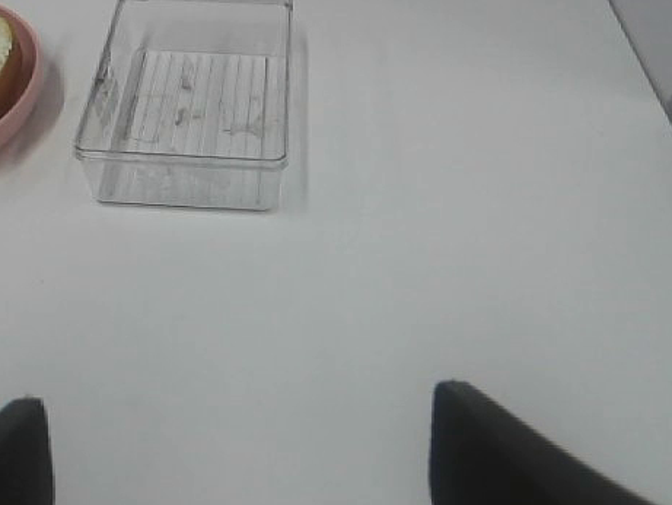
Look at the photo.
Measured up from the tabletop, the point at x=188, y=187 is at 19 mm.
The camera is 345 mm above the tabletop.
